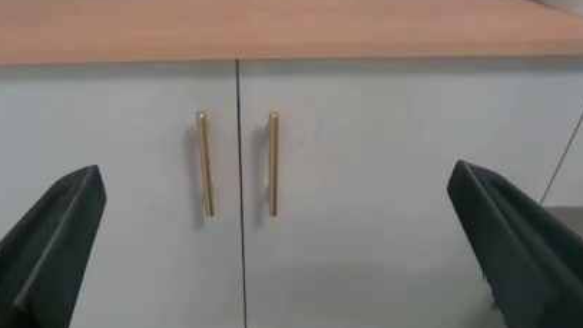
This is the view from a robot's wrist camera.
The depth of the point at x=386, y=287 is 75 cm.
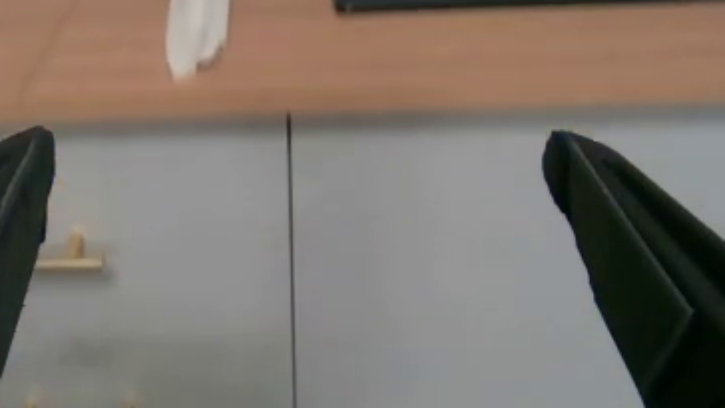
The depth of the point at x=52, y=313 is 49 cm.
